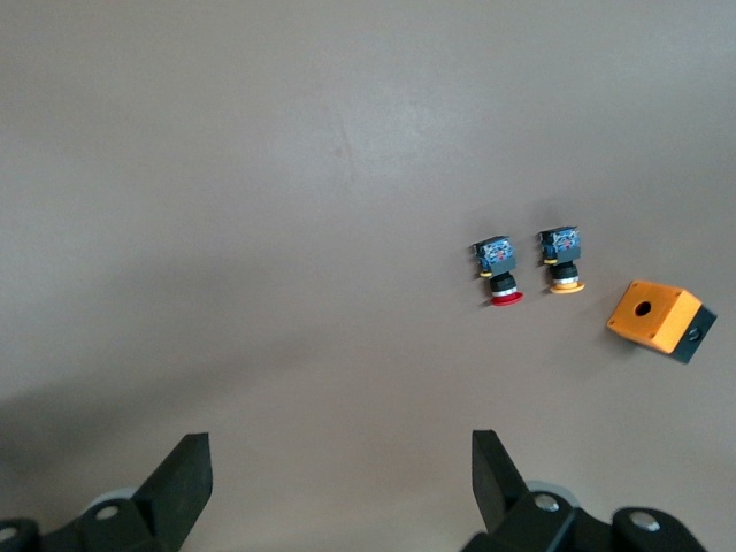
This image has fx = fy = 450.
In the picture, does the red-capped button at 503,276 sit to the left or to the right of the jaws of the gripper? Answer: right
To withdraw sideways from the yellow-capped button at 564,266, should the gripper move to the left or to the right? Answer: left
